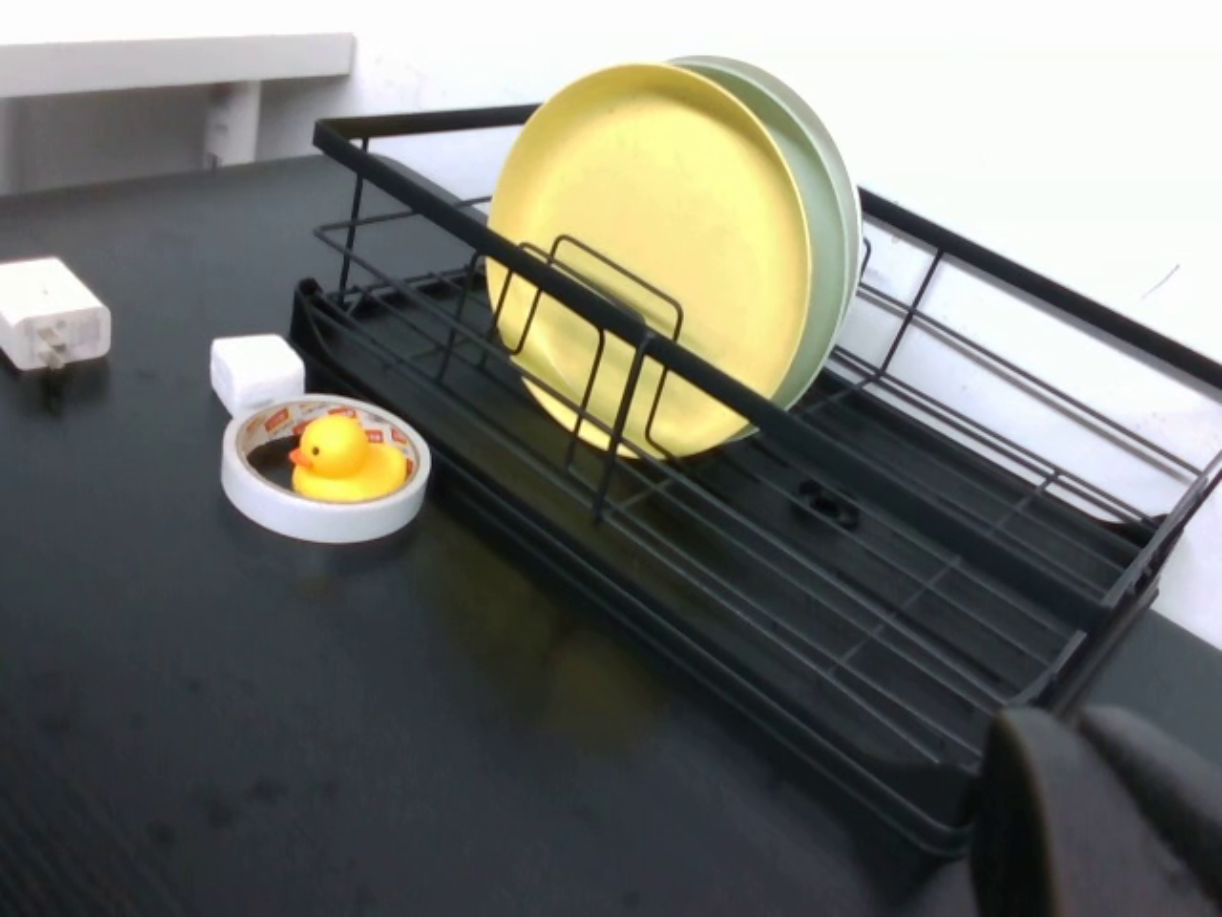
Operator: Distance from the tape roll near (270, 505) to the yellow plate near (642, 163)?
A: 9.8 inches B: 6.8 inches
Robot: A: 9.8 inches
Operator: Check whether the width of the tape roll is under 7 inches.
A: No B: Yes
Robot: B: Yes
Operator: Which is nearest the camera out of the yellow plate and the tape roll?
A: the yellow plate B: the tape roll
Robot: B: the tape roll
